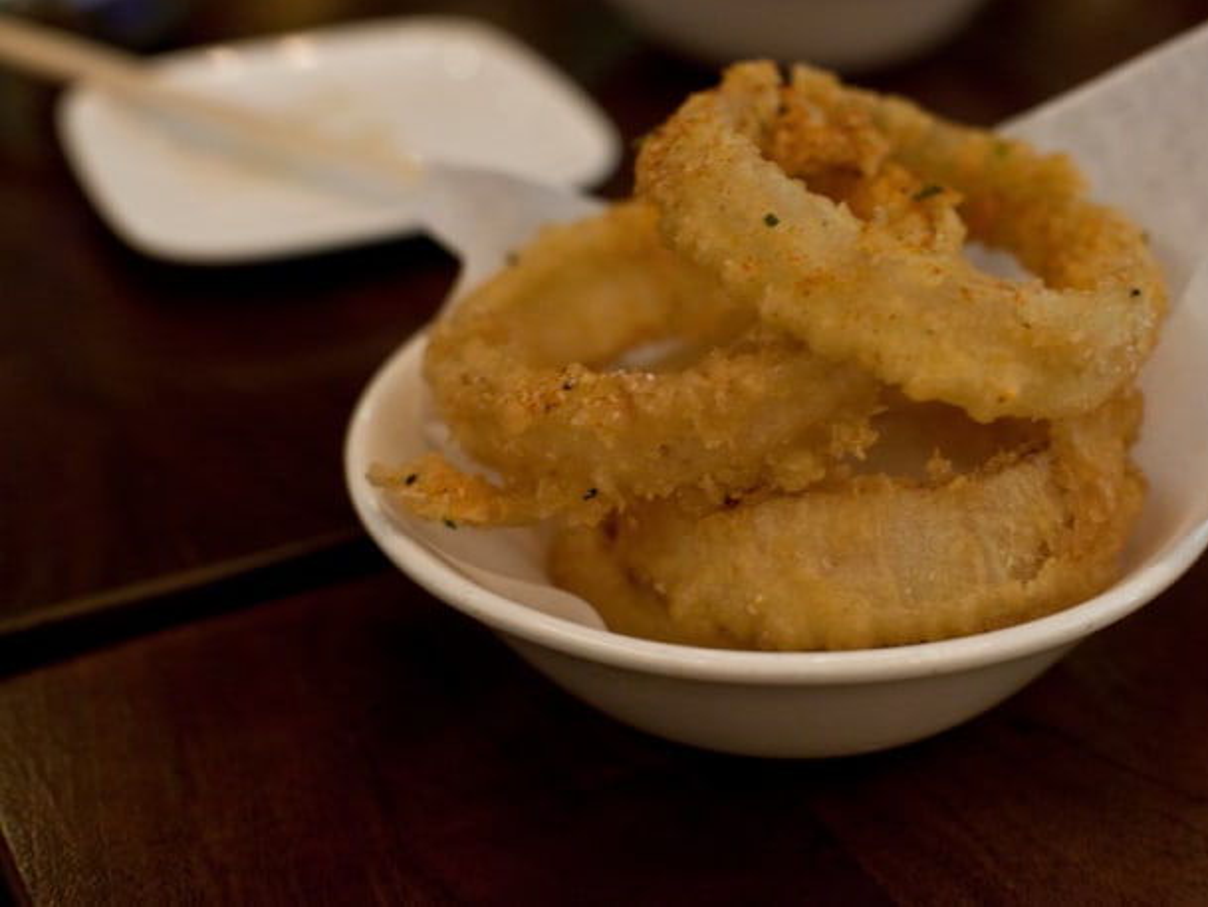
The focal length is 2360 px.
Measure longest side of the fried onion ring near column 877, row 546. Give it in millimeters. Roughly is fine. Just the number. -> 90
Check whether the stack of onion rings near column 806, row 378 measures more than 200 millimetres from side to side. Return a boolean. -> false
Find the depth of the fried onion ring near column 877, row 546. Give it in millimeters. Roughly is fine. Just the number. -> 360
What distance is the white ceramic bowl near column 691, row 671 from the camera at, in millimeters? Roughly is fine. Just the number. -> 344
